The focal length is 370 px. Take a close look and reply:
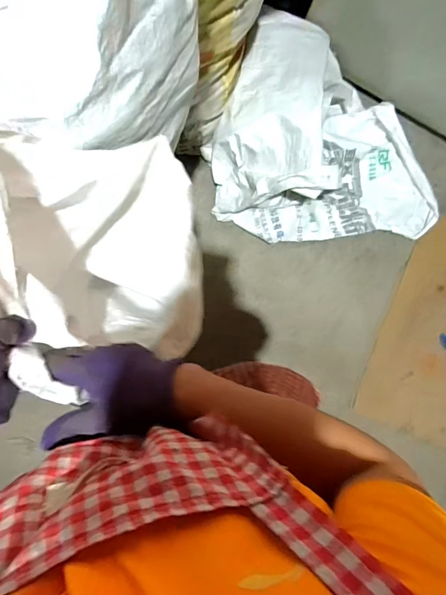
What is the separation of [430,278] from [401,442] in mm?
568

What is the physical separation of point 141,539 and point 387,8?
138.4 cm

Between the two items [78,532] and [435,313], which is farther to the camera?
[435,313]

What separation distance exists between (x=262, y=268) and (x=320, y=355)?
34.1 centimetres

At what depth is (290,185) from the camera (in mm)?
1064

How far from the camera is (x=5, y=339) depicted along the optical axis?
31.3 cm

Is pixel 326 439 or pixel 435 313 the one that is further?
pixel 435 313

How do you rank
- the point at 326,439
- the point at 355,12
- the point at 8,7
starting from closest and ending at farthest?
the point at 326,439 → the point at 8,7 → the point at 355,12

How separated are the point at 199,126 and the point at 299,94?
0.295 metres

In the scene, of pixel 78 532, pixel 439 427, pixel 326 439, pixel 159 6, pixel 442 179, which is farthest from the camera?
pixel 442 179

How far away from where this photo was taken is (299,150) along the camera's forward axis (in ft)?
3.500

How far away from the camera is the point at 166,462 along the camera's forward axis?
23.3cm

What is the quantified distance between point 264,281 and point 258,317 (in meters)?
0.122

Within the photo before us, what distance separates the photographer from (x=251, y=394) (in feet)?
1.090

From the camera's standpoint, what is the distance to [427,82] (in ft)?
4.024

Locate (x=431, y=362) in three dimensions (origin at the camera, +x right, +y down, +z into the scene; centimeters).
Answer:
(72.5, 22.8, 132.4)

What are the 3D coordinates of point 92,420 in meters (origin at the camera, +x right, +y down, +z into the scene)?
(-0.112, 0.106, 0.308)

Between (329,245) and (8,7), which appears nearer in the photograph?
(8,7)

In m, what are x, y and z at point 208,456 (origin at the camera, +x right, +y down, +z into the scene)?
(-0.010, 0.106, 0.244)

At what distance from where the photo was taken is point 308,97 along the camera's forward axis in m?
1.054

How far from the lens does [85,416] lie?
0.307 metres

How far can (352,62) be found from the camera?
127.6 cm

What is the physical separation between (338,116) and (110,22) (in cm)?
109.8
